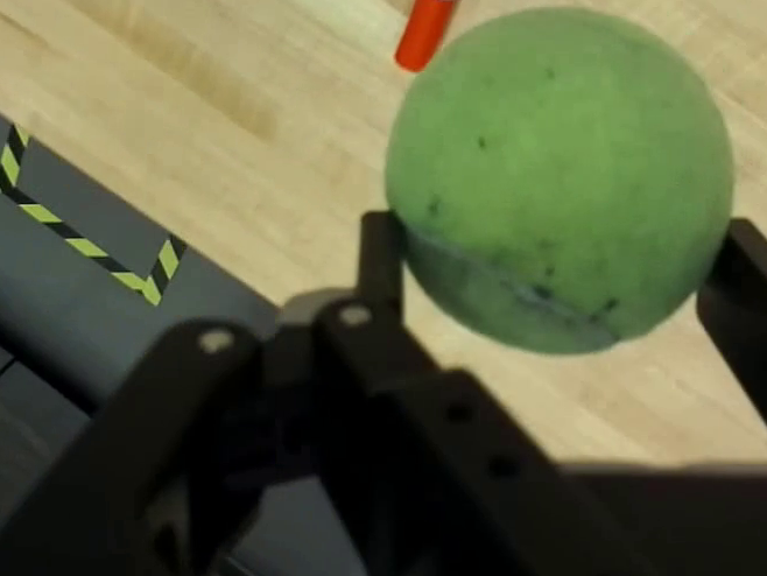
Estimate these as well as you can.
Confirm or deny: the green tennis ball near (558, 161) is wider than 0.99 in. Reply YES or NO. YES
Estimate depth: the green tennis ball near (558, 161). 13.6 cm, roughly.
